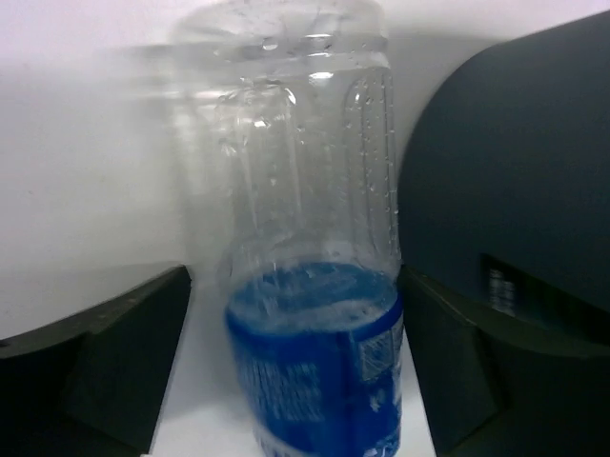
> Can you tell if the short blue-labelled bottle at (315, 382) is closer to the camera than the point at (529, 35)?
yes
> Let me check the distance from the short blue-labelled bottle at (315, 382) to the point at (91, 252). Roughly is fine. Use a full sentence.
A string stretched from the short blue-labelled bottle at (315, 382) to the point at (91, 252) would measure 93mm.
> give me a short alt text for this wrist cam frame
Clear plastic bottle between dark gripper fingers
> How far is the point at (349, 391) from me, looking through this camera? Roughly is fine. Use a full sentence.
The estimated depth of the point at (349, 391) from the camera is 121mm.
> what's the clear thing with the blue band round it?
a plastic bottle
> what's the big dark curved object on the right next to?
the clear bottle with the blue label
